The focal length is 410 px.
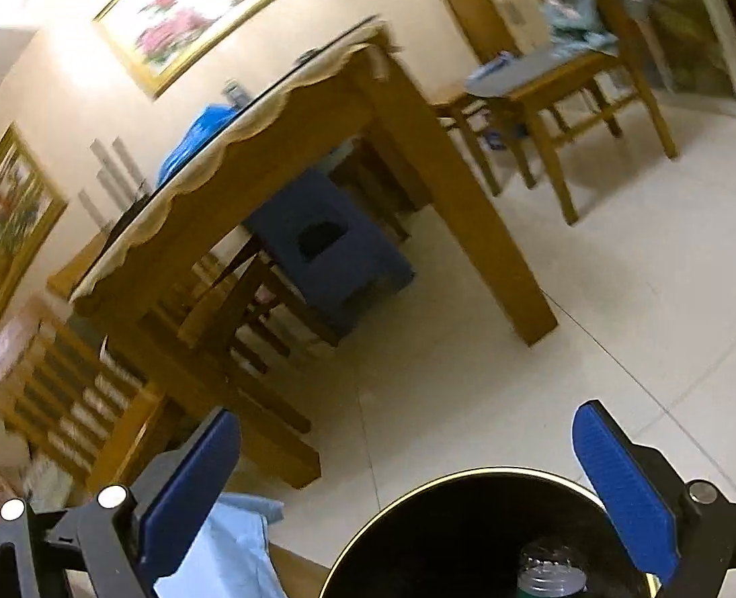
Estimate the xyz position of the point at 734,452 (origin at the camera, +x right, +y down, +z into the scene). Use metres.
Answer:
(0.559, 0.247, 0.414)

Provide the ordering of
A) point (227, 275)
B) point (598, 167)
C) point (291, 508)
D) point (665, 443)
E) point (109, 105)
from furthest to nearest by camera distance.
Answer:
1. point (109, 105)
2. point (227, 275)
3. point (598, 167)
4. point (291, 508)
5. point (665, 443)

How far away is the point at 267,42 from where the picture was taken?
179.0 cm

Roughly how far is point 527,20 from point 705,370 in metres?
1.728

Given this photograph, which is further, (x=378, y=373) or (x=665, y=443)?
(x=378, y=373)

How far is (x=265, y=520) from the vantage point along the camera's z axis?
474mm

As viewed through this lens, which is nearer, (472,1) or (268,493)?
(268,493)

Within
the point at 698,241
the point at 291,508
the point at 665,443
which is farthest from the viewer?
the point at 291,508

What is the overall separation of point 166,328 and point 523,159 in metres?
1.264

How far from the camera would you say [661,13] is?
2.960ft

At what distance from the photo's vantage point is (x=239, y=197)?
680mm

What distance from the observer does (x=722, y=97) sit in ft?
2.948

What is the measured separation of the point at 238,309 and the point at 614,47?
1.313 metres

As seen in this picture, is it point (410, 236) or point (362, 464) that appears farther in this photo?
point (410, 236)

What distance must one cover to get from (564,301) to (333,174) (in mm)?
923

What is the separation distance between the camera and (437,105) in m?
1.446

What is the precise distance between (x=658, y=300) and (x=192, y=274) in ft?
5.321

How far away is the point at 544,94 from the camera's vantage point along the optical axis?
2.888 feet

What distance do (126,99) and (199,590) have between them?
2.360m

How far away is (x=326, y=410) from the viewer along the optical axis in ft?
4.117

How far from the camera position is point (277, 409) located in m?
1.158

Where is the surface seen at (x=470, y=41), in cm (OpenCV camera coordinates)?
(44.5, -118.0, 158.6)

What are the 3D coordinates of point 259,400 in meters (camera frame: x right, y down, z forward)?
(-0.309, 0.285, 1.117)
